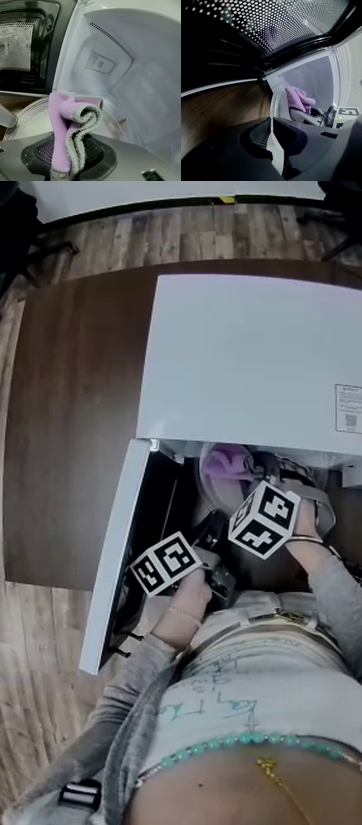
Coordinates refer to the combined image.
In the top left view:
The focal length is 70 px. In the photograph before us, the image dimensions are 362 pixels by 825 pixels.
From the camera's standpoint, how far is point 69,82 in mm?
174

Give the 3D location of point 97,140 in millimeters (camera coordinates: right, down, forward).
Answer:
(12, 61, 73)

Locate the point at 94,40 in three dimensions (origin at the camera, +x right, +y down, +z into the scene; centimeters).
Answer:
(1.4, -11.0, 14.0)

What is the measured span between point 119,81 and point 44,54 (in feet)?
0.983

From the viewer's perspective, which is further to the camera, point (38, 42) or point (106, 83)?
point (106, 83)

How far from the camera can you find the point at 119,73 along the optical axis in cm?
28.7

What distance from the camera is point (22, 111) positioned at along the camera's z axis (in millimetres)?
86

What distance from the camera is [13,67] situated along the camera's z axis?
94mm

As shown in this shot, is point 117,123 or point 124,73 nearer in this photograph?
point 117,123

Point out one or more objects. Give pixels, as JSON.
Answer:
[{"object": "glass turntable plate", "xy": [32, 120]}, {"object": "folded purple cloth", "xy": [70, 124]}]

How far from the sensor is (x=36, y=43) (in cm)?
9.3

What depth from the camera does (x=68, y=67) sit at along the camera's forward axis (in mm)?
142

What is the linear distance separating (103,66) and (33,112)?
247 millimetres

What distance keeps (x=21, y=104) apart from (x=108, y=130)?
0.251 metres

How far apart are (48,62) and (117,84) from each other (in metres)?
0.289

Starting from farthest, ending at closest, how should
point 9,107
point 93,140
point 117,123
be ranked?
1. point 117,123
2. point 9,107
3. point 93,140

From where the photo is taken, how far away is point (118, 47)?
0.582 feet

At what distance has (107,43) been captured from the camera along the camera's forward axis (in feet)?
0.529
